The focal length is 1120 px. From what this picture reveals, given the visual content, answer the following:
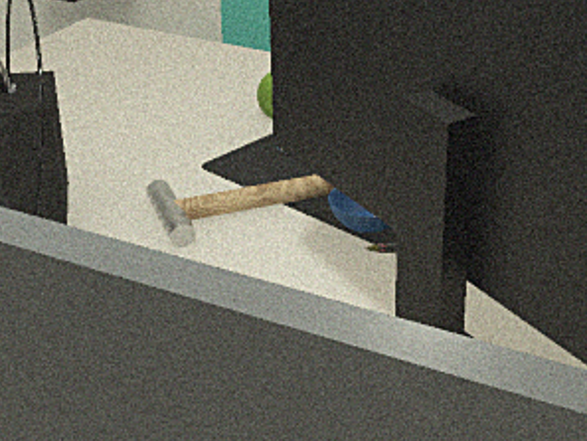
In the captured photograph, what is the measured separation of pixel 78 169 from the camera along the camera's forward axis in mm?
1334

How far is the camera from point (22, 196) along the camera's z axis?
1182mm

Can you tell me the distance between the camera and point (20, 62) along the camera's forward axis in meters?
1.646

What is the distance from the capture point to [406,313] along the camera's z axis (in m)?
0.861

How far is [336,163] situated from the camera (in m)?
0.946

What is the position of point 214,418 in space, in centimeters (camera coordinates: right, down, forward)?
(-2.7, 6.8, 38.6)

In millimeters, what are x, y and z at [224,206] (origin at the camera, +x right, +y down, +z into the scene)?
(-74, -15, 1211)

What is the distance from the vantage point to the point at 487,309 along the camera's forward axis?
41.36 inches

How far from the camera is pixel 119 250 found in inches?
15.50

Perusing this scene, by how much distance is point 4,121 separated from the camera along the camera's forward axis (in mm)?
1140
